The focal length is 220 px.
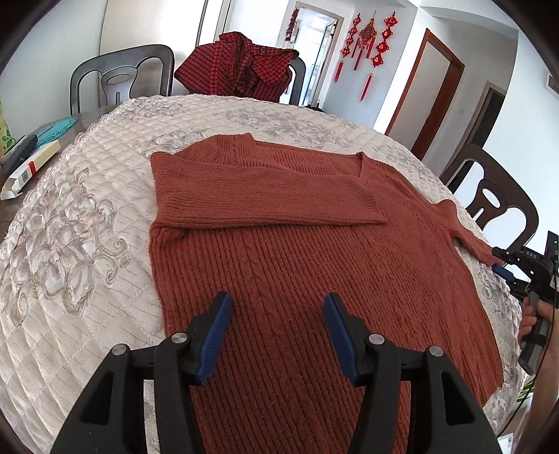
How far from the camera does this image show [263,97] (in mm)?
623

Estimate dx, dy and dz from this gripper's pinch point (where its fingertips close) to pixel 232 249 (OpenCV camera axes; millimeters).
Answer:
(-28, -28, 6)

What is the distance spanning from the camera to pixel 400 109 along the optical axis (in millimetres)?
1772

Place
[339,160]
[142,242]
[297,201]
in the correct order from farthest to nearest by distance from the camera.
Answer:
[339,160]
[297,201]
[142,242]

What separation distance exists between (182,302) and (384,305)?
0.131m

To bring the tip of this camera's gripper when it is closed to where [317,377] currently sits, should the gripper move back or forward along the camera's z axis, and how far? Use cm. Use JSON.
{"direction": "back", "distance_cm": 3.7}

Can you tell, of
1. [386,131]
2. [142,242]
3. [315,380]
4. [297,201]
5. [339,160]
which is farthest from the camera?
[386,131]

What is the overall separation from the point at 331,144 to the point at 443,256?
25.5 centimetres

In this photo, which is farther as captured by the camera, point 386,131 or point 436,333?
point 386,131

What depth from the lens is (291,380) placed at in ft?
0.300

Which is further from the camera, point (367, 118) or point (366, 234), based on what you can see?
point (367, 118)

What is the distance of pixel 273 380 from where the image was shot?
8.9cm

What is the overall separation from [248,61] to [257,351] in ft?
2.594

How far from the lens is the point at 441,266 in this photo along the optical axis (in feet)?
0.592

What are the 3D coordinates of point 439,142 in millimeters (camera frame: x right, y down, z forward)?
(2107, -1252, 1961)

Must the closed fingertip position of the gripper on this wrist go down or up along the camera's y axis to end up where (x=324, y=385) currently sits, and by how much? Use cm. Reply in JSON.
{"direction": "down", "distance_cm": 4.1}

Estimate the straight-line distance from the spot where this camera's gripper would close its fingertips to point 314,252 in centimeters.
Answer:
4.3

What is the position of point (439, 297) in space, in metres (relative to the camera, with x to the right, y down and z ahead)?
(0.151, 0.054, 0.151)

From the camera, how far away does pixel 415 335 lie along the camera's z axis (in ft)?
0.395

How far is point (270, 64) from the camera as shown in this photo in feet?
1.836

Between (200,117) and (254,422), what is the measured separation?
40.1 centimetres

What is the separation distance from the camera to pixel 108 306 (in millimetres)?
97

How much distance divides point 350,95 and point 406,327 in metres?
2.873

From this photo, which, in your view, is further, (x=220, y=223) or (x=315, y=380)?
(x=220, y=223)

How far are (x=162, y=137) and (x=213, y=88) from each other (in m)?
0.496

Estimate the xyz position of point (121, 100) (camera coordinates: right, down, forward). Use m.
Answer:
(-0.499, -0.450, 0.445)

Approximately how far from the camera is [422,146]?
2.150m
